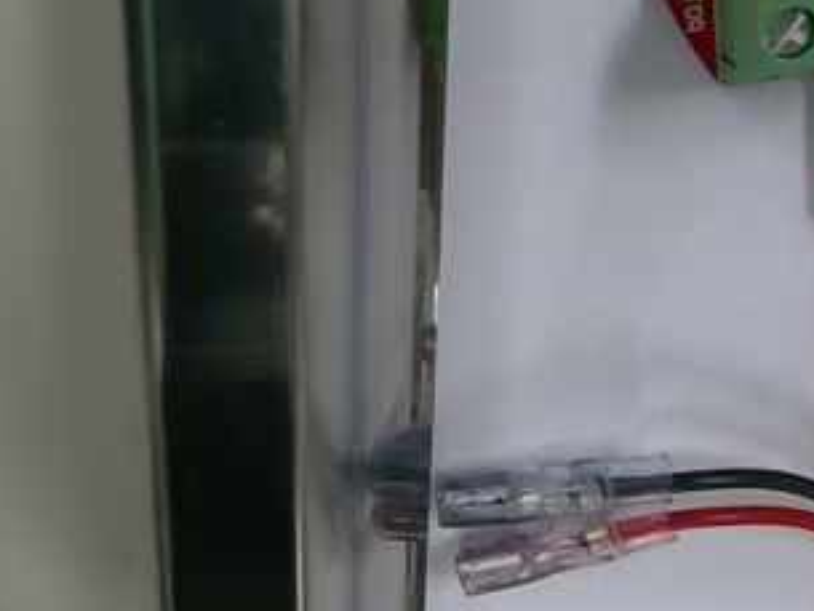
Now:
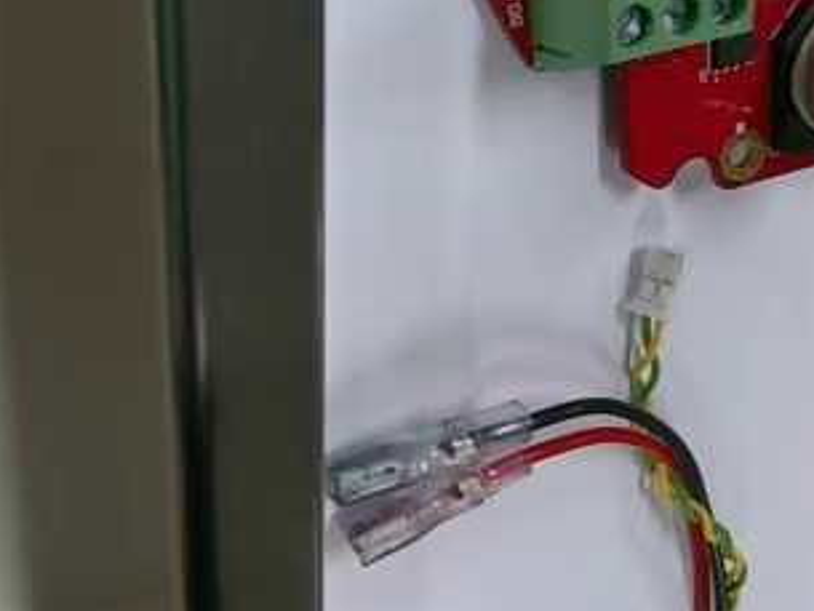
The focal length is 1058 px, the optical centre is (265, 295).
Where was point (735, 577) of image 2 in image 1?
out of view
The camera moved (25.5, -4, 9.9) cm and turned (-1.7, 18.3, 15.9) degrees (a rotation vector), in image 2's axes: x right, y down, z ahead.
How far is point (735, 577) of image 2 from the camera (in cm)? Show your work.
Match in image 1: out of view, so can't triangulate
Depth by eye ~ 16.0 cm
